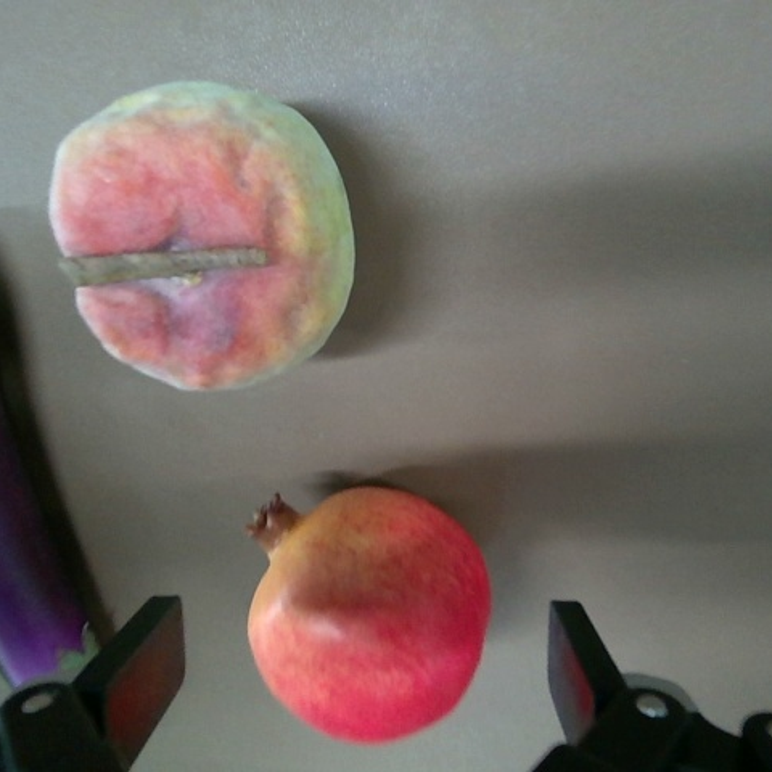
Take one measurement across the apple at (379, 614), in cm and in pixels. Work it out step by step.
Real size ≈ 7.3 cm
Endpoints: (248, 614), (489, 614)
Size in pixels = 489 - 248 = 241 px
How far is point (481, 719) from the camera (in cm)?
26.1
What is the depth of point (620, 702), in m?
0.11
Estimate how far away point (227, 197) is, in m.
0.14
